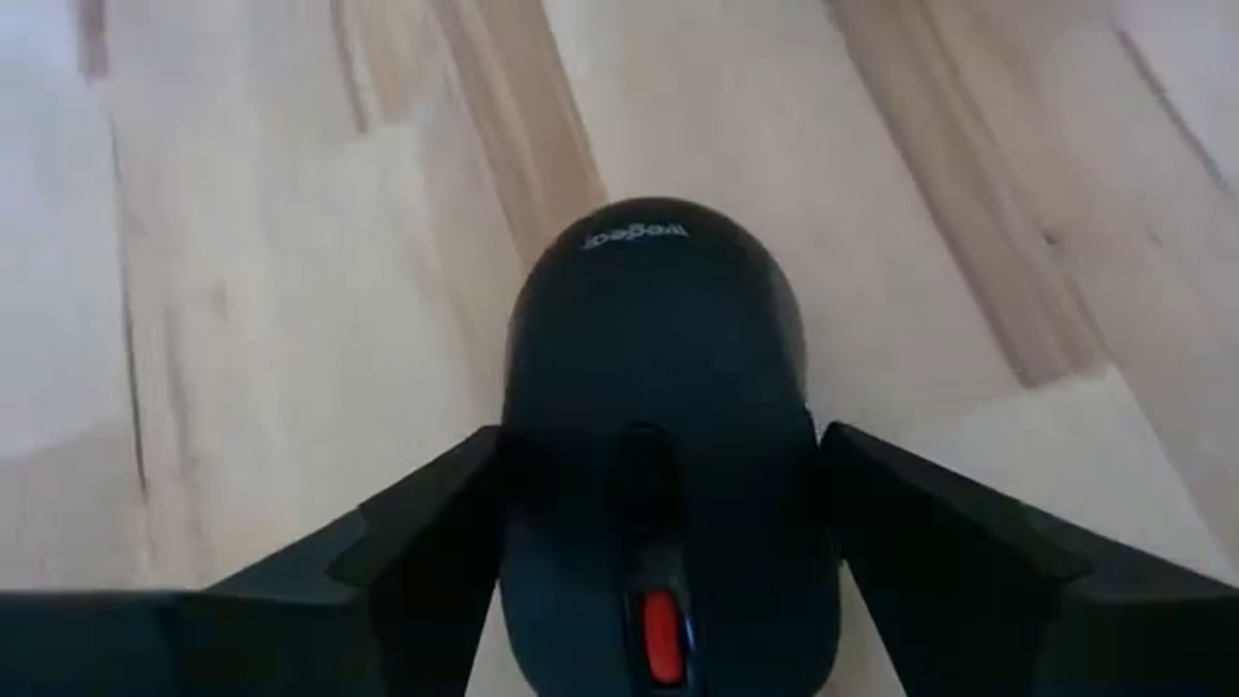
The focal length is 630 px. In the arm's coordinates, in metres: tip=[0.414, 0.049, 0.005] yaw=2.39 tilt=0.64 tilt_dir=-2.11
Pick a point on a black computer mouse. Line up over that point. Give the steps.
Black computer mouse: at (659, 426)
Going straight down, the gripper lands at: (672, 455)
Offset right in the picture ~ -0.001 m
Offset up in the picture ~ 0.002 m
Picture right, in the arm's axes = (cos(yaw), sin(yaw)) = (cos(2.39), sin(2.39)) = (-0.731, 0.683)
Picture up, in the arm's axes = (-sin(yaw), cos(yaw)) = (-0.683, -0.731)
Move = offset right * picture right + offset up * picture up = -0.001 * (-0.731, 0.683) + 0.002 * (-0.683, -0.731) = (-0.001, -0.002) m
New position = tip + move = (0.414, 0.049) + (-0.001, -0.002) = (0.413, 0.047) m
Distance to move = sqrt((-0.001)**2 + (-0.002)**2) = 0.002 m
Lined up before the move (within 0.02 m)? 0.002 < 0.02, so yes
